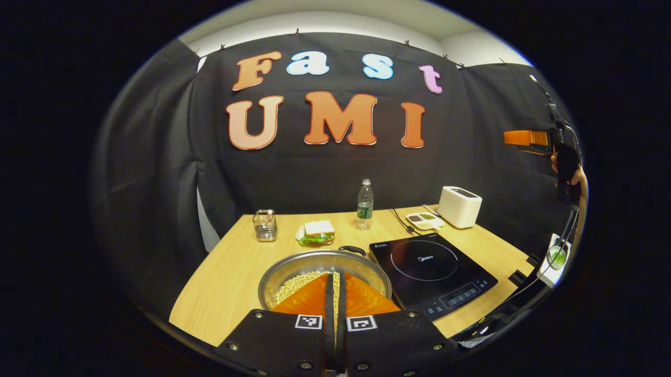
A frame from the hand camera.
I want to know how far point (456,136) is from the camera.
816 mm
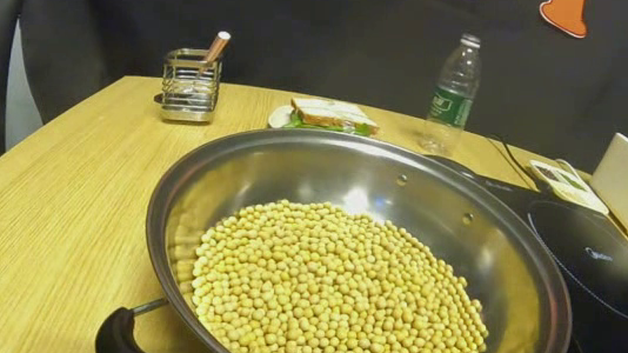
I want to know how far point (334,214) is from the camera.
320 mm
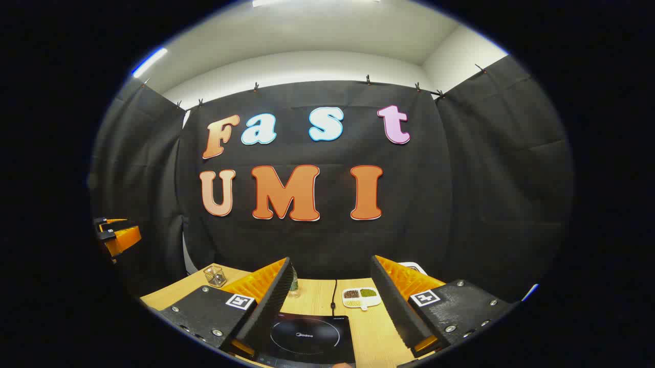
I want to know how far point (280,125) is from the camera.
832 mm
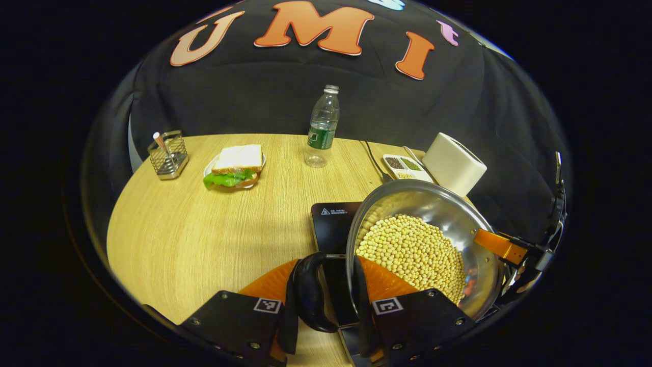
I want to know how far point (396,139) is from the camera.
669 mm
